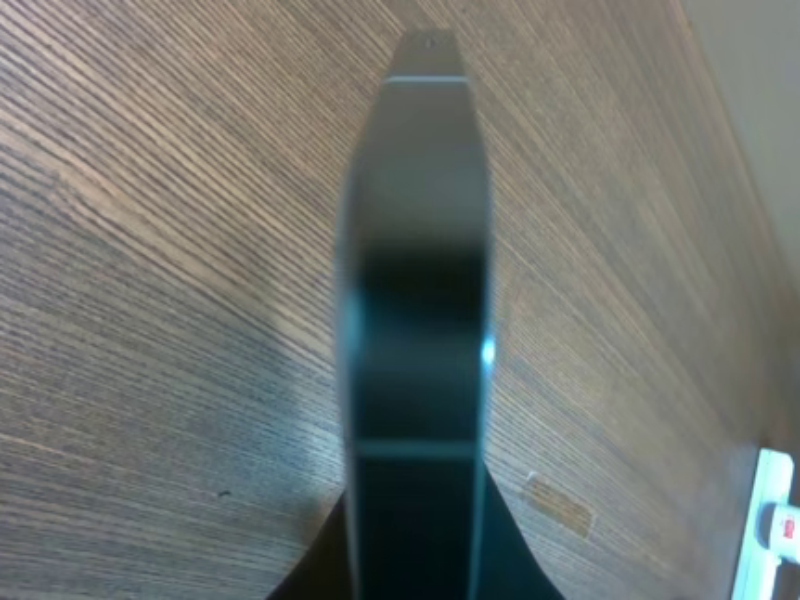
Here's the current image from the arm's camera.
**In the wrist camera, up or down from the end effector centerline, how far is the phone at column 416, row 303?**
2 inches up

